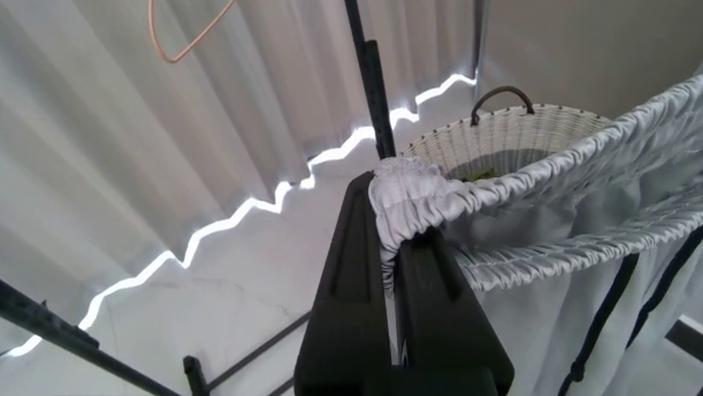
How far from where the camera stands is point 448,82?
1.861 meters

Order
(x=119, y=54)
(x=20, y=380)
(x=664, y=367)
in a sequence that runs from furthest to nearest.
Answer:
(x=20, y=380) > (x=119, y=54) > (x=664, y=367)

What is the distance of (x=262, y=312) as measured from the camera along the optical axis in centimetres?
119.7

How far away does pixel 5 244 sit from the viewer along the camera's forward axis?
3.568 feet

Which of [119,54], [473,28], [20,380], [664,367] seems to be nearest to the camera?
[664,367]

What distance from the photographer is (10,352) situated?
124.0cm

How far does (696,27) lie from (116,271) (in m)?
1.954

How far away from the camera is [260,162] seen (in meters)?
1.433

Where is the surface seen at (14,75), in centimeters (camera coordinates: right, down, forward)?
(-84.5, -30.8, 91.7)

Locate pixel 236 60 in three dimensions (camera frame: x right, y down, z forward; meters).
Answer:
(-0.375, -0.449, 1.210)

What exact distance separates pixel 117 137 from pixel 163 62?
0.897 ft

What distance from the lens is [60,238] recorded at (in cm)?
117.8

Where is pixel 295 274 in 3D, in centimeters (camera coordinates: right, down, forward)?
(-19.1, 26.1, 127.4)

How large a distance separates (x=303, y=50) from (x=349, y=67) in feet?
0.757

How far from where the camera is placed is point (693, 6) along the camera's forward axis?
100.2 centimetres

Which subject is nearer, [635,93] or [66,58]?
[66,58]

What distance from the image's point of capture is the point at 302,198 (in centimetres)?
153.0

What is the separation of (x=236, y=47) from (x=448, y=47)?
1027 millimetres

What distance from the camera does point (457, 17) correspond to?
5.494ft

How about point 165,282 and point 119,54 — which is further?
point 165,282

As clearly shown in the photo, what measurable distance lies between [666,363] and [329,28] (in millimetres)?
1399

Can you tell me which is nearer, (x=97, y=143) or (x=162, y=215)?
(x=97, y=143)

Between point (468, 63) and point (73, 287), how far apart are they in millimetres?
1868
